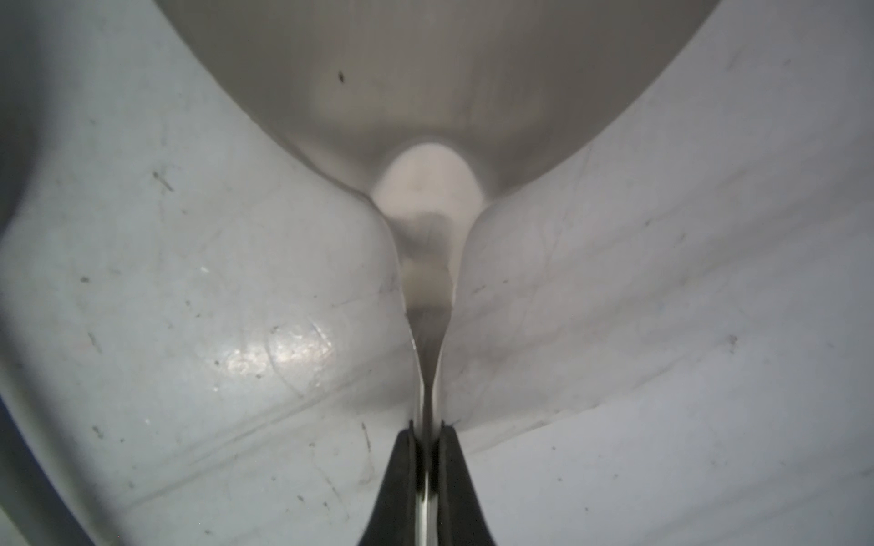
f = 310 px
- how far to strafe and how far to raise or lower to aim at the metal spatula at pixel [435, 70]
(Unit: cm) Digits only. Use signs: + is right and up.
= (0.2, 9.5)
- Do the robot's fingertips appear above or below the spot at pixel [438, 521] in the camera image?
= above
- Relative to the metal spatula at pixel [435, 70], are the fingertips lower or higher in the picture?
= lower
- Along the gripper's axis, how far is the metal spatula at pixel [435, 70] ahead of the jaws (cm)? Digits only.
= 1.4
